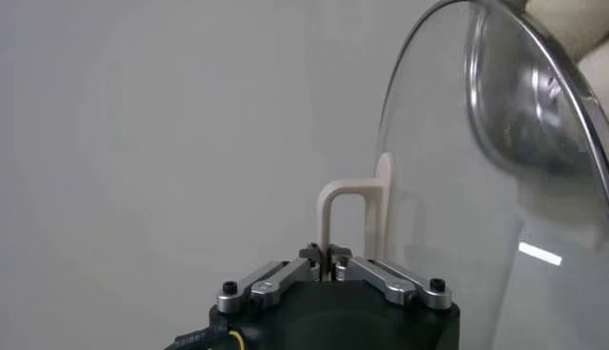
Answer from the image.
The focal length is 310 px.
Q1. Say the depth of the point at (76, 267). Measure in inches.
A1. 23.6 in

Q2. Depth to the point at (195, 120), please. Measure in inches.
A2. 21.2 in

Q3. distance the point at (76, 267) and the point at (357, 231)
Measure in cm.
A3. 54.1 cm

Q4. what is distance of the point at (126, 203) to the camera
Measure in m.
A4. 0.571 m

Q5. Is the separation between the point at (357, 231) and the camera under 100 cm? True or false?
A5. true

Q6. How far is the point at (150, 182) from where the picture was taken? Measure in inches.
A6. 22.1 in

